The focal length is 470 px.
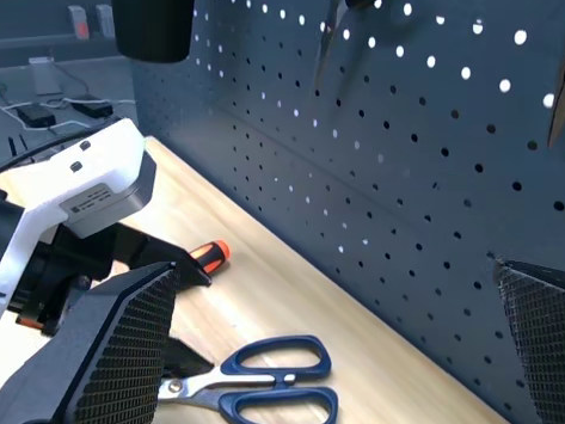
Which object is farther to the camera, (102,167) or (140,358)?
(102,167)

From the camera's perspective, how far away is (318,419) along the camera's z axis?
1.092ft

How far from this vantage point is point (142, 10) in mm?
386

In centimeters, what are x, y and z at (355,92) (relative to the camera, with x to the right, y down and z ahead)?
(5.5, -9.0, 35.9)

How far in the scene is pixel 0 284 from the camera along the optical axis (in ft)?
0.727

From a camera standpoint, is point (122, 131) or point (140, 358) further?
point (122, 131)

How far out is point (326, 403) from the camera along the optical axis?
0.338 m

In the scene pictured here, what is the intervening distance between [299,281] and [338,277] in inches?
1.51

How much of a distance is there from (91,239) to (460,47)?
0.236m

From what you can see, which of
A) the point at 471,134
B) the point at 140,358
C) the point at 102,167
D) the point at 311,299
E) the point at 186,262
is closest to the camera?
the point at 140,358

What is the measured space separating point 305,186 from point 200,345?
17.5 centimetres

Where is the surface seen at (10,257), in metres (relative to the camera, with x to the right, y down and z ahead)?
(-0.129, 0.022, 0.224)

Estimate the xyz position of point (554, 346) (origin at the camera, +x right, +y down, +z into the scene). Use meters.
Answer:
(0.048, 0.024, 0.081)

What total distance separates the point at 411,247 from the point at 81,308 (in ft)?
1.049

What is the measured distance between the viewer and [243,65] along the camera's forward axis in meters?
0.468

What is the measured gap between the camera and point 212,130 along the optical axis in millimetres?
568

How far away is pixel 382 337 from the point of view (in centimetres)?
40.3

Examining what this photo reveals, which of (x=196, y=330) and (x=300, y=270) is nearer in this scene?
(x=196, y=330)

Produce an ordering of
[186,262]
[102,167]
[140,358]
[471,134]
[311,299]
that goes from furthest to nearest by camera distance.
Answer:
[311,299]
[186,262]
[471,134]
[102,167]
[140,358]

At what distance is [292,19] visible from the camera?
388 mm

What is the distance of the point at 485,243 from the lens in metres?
0.311

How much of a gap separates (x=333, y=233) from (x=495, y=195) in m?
0.173

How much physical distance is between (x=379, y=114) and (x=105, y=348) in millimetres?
308
